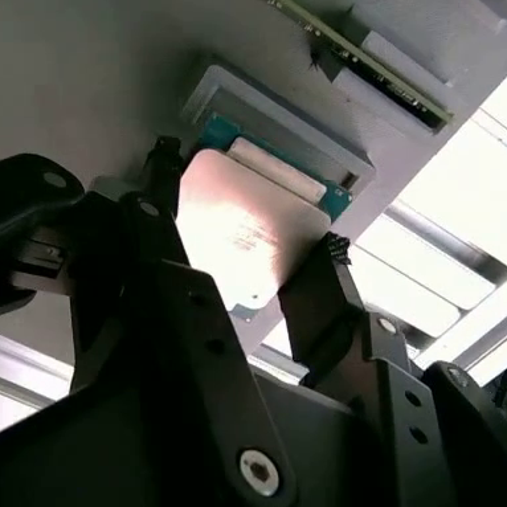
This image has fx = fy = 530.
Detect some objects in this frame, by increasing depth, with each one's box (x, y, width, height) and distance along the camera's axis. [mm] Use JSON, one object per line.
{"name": "gray plastic block", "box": [319, 7, 142, 131], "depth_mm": 123}
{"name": "gray plastic block", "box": [181, 61, 194, 136], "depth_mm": 140}

